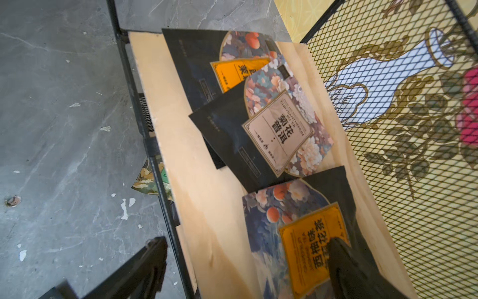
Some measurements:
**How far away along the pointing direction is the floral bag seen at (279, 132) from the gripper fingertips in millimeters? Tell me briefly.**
Estimated 43 mm.

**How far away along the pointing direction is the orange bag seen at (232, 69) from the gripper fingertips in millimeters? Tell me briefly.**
Estimated 58 mm.

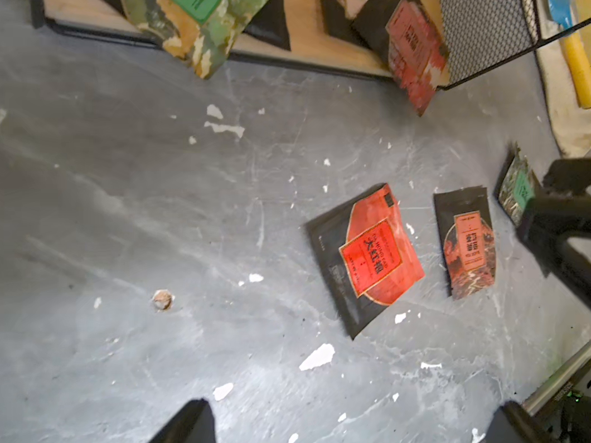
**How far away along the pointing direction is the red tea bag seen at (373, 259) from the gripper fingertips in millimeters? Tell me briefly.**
Estimated 171 mm.

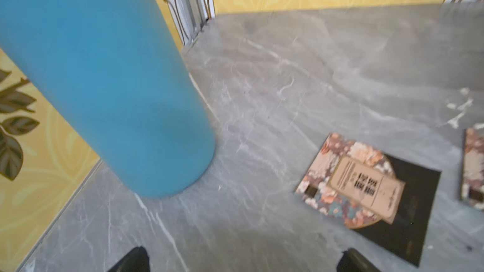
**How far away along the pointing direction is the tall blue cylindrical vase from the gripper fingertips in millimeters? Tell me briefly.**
Estimated 49 mm.

